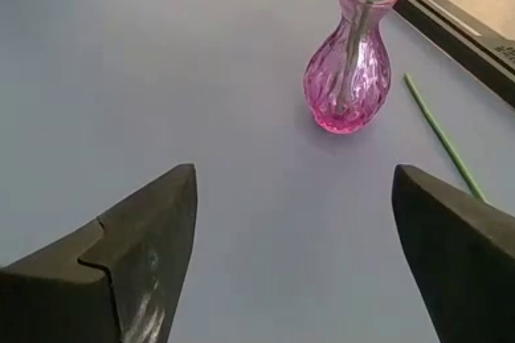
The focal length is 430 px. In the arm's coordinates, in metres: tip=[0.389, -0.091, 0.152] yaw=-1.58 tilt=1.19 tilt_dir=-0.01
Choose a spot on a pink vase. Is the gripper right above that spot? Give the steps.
Pink vase: at (350, 70)
Spot straight below the gripper: below the picture
Gap right in the picture ≈ 0.051 m
Gap up in the picture ≈ 0.157 m
Picture right, in the arm's axes = (cos(yaw), sin(yaw)) = (cos(-1.58), sin(-1.58)) = (-0.009, -1.000)
Picture up, in the arm's axes = (-sin(yaw), cos(yaw)) = (1.000, -0.009)
Move = gap right × picture right + gap up × picture up = 0.051 × (-0.009, -1.000) + 0.157 × (1.000, -0.009) = (0.157, -0.052) m
Target = tip + move = (0.389, -0.091) + (0.157, -0.052) = (0.546, -0.143) m
Distance to move = √(0.157² + (-0.052)²) = 0.165 m
Lined up (within 0.02 m)? 0.165 ≥ 0.02, so no
